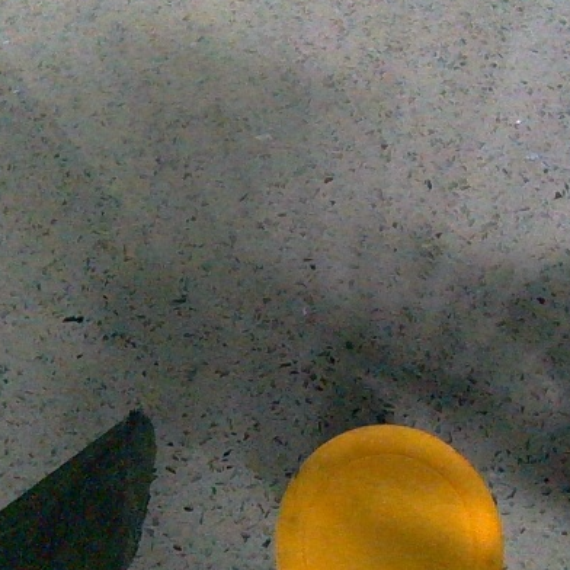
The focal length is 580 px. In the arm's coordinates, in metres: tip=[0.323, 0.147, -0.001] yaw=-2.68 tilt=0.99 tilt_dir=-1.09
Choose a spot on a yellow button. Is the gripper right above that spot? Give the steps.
Yellow button: at (388, 543)
Where the gripper would land: (383, 434)
Offset right in the image ≈ 0.000 m
Offset up in the image ≈ -0.018 m
Image right, in the arm's axes = (cos(yaw), sin(yaw)) = (cos(-2.68), sin(-2.68)) = (-0.895, -0.445)
Image up, in the arm's axes = (-sin(yaw), cos(yaw)) = (0.445, -0.895)
Move = offset right × image right + offset up × image up = 0.000 × (-0.895, -0.445) + (-0.018) × (0.445, -0.895) = (-0.008, 0.016) m
Goal = tip + move = (0.323, 0.147) + (-0.008, 0.016) = (0.315, 0.163) m
Distance to move = √((-0.008)² + 0.016²) = 0.018 m
Lined up (within 0.02 m)? 0.018 < 0.02, so yes
